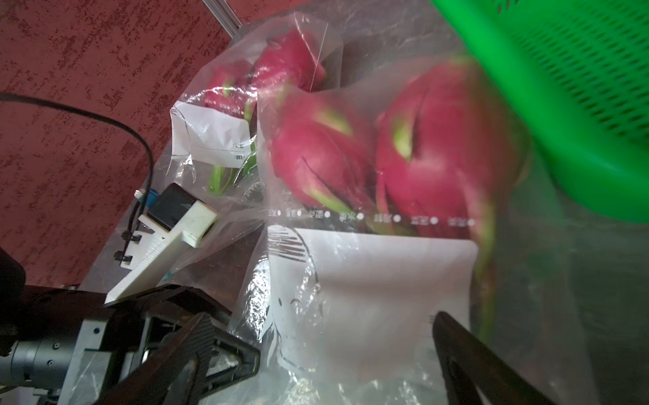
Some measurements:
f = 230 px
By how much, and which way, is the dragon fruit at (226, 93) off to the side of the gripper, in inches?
Something like 4.5 in left.

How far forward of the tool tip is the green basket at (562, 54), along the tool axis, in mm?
Around 162 mm forward.

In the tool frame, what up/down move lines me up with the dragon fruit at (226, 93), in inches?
Move 2.8 in up.

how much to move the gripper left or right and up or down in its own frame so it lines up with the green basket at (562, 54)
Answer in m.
It's 0.203 m right and 0.104 m up.

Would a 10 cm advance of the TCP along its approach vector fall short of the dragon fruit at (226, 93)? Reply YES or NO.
YES

